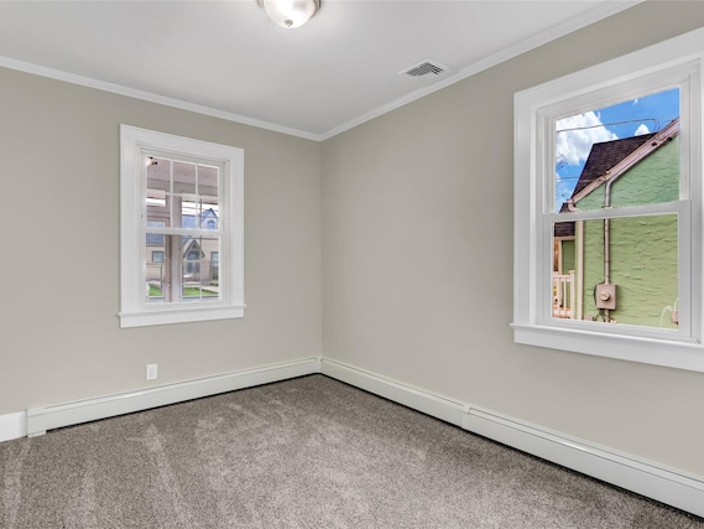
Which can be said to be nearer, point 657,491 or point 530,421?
point 657,491

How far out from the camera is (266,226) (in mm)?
3974

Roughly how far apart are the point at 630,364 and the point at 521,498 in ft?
2.95

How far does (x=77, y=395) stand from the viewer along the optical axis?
299 centimetres

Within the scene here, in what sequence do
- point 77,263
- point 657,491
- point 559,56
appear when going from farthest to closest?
point 77,263 > point 559,56 > point 657,491

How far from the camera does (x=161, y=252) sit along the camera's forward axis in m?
3.46

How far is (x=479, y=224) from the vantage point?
278 cm

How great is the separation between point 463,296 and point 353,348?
1.43m

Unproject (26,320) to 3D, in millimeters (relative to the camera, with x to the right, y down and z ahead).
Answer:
(-2257, 387, 2803)

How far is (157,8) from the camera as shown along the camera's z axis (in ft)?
7.14

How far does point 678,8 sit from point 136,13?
2.80 meters

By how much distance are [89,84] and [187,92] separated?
68cm

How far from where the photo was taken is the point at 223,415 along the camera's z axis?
3121 mm

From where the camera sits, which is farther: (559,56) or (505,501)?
(559,56)

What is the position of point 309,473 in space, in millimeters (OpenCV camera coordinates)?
(-238, 1189, 2263)

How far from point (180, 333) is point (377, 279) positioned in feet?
5.90

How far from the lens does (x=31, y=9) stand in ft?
7.25

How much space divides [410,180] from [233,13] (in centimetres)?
172

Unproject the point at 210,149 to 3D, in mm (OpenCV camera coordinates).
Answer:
(-1270, -1037, 3607)

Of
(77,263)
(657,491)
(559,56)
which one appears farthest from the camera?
(77,263)

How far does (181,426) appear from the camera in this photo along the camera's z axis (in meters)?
2.91

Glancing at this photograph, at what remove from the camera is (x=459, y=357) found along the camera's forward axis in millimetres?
2920

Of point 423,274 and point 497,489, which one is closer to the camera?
point 497,489
